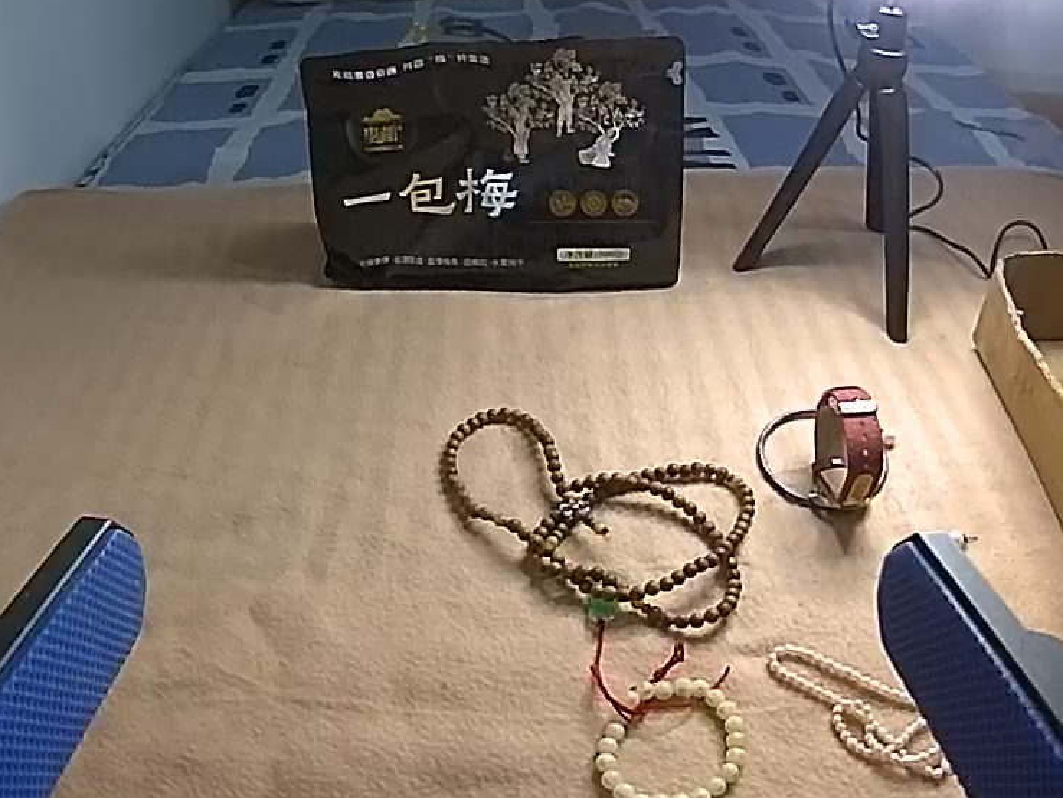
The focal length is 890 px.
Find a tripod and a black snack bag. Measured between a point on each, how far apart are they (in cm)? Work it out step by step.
Tripod: pixel (877, 75), depth ~ 49.7 cm
Black snack bag: pixel (526, 166), depth ~ 55.3 cm
Offset across the image ~ 22.0 cm
Depth offset = 55.3 - 49.7 = 5.6 cm
Straight-line distance = sqrt(offset across the image**2 + depth offset**2) = sqrt(22.0**2 + 5.6**2) = 22.7 cm
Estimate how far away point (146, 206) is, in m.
0.67
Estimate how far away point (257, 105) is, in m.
0.90
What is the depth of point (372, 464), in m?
0.44
